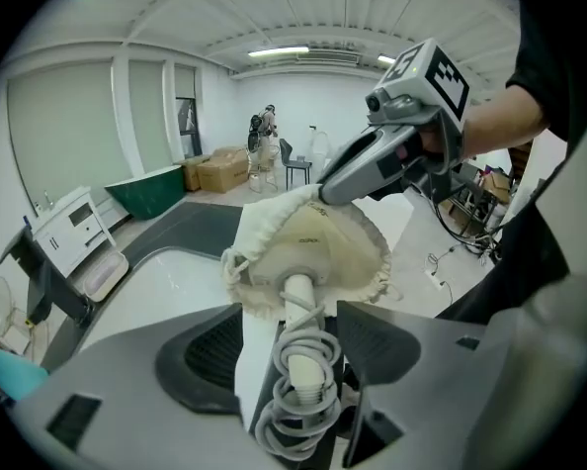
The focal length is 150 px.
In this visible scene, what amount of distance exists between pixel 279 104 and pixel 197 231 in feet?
14.45

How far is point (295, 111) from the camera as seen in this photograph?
315.1cm

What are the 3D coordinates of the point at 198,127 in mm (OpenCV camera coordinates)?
(-2157, -2456, 2568)

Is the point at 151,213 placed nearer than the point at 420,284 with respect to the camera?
No

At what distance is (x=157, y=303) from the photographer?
0.21 metres

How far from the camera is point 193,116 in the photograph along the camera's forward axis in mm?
2355

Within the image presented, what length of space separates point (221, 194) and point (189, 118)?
2.16 metres

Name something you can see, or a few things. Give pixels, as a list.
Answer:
- cream drawstring cloth bag [313, 244]

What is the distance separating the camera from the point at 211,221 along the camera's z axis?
13.23 inches

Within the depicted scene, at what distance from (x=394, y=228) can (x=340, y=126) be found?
3379mm

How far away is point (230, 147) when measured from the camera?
231.0 centimetres

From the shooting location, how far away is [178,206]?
38.6cm

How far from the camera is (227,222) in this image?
1.101ft

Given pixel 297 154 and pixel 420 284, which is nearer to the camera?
pixel 420 284

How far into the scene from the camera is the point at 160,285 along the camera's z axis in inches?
8.88

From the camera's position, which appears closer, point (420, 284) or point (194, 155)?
point (420, 284)

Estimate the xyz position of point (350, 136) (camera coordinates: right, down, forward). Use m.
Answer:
(1.449, -2.494, 3.225)

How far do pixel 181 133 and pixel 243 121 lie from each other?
1.93 metres
